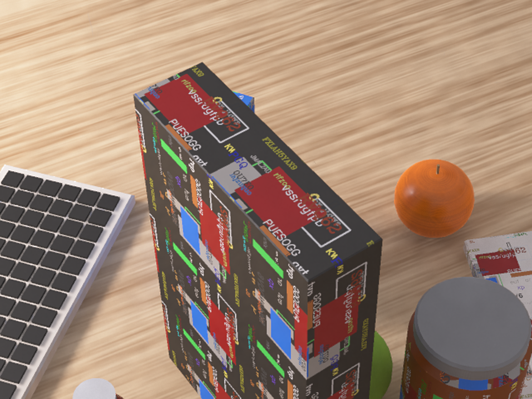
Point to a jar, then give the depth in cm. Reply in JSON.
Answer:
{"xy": [467, 342], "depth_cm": 81.7}

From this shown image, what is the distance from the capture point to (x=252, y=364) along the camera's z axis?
0.796m

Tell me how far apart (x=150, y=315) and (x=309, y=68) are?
1.109ft

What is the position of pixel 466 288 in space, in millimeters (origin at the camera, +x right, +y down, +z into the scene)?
(143, 64, 848)

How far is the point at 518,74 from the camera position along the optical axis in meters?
1.191

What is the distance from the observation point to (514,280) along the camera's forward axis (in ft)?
3.292

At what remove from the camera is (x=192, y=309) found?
0.855 meters

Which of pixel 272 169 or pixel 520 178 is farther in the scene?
pixel 520 178

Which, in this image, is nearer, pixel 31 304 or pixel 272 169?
pixel 272 169

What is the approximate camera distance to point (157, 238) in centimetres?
84.9

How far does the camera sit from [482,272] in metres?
1.010

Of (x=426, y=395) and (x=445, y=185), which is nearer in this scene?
(x=426, y=395)

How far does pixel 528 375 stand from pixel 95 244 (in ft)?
1.252

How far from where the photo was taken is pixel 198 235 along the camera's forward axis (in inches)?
30.31

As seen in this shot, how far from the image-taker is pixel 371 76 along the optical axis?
1194 millimetres

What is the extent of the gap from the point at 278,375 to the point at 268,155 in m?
0.147

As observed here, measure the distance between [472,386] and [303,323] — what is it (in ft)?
0.615

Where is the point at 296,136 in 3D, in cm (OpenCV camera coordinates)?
(2.9, -6.0, 113.8)
